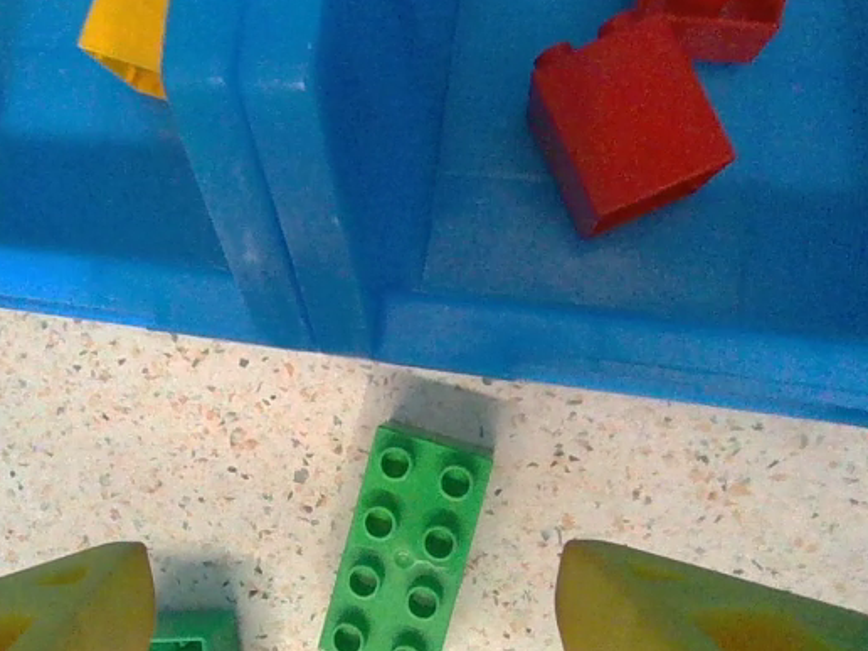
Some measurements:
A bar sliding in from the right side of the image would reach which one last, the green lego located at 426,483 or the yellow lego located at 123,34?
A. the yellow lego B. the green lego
A
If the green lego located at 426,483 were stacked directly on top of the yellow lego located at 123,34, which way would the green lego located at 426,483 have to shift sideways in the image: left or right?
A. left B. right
A
